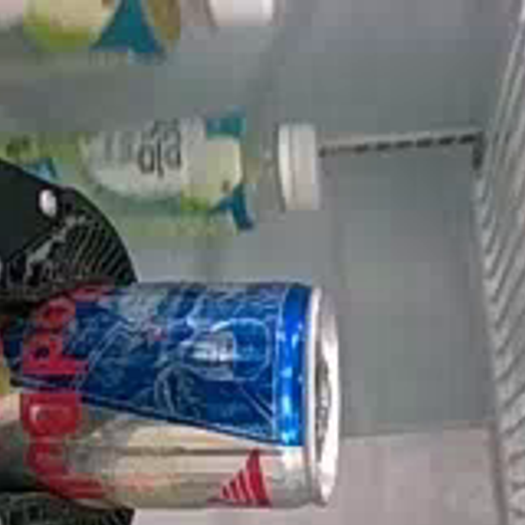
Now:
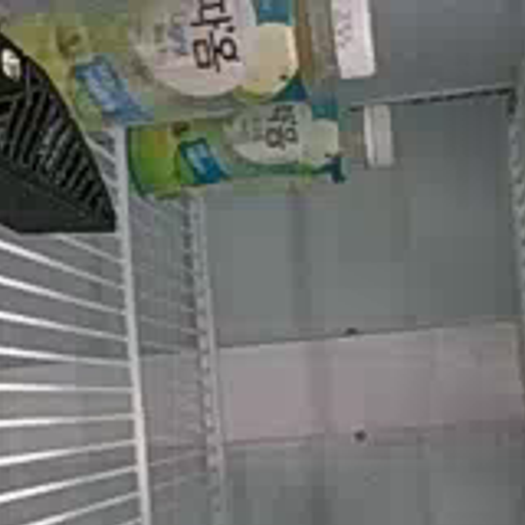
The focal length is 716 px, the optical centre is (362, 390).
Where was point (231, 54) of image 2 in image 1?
out of view
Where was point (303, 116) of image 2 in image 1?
[192, 133]
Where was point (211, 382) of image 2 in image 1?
hidden
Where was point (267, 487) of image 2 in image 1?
out of view
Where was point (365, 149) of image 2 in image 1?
[280, 181]
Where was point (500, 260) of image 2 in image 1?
[465, 349]
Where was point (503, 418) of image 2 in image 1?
out of view
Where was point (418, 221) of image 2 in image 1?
[360, 297]
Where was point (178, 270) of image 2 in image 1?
hidden
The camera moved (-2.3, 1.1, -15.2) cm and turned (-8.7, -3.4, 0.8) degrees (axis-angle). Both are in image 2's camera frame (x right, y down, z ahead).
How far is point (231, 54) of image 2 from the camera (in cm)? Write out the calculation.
In image 1: out of view, so can't triangulate
Depth by eye ≈ 32.6 cm
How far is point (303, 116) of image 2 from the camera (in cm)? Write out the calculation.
In image 1: (192, 133)
Lens distortion: small
With the camera's turn undone = (192, 133) rotated by (8.7, 3.4, -0.8) degrees = (222, 9)
Disparity in y = 9 - 116 = -107 px
Pixels from centre = 9 - 390 = -381 px
Depth = (focal length * move down - pixels from centre * move ahead) / disparity = (716 * 1.1 - (-381) * (-15.2)) / (-107) = (787.6 - 5791.2) / (-107) = -5003.6 / (-107) = 46.8 cm
